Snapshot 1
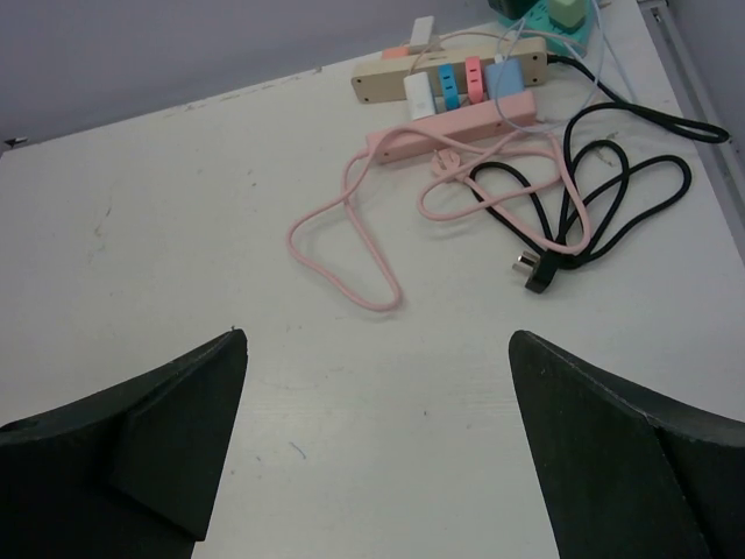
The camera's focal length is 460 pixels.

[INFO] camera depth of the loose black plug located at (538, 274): 0.44 m
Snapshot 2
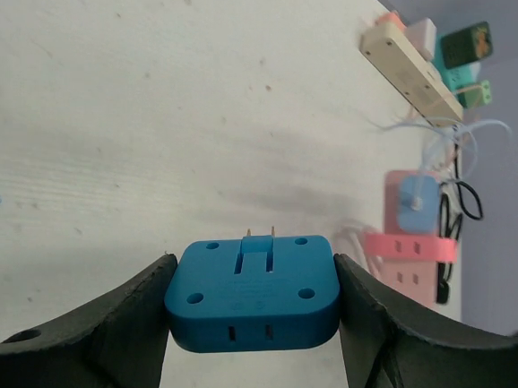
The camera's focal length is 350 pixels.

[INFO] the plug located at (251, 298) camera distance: 0.12 m
